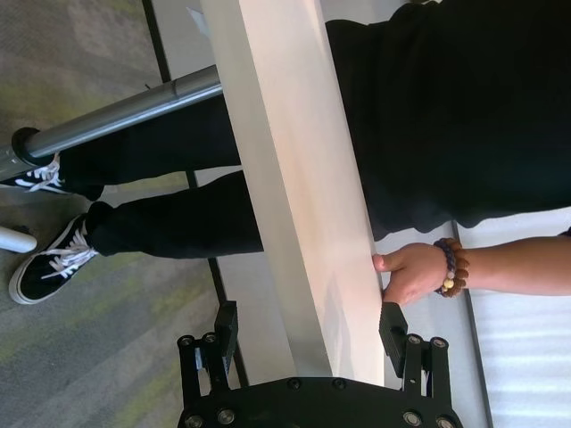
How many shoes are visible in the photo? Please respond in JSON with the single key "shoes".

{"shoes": 2}

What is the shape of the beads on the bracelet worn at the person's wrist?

Round, like small spheres

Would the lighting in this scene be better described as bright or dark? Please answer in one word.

Bright

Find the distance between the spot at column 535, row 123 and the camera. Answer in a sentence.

The depth is 41.7cm.

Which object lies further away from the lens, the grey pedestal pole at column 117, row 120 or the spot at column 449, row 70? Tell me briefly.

Probably the spot at column 449, row 70.

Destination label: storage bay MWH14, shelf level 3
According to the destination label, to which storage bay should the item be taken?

The item should be taken to storage bay MWH14.

